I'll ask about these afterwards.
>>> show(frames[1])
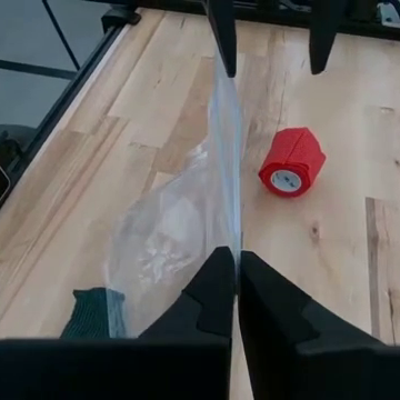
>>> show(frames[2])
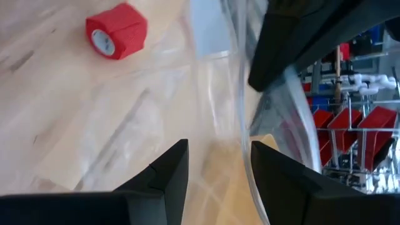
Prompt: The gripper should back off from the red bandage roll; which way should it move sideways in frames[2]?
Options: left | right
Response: right

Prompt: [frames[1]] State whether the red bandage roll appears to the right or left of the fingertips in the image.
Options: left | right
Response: right

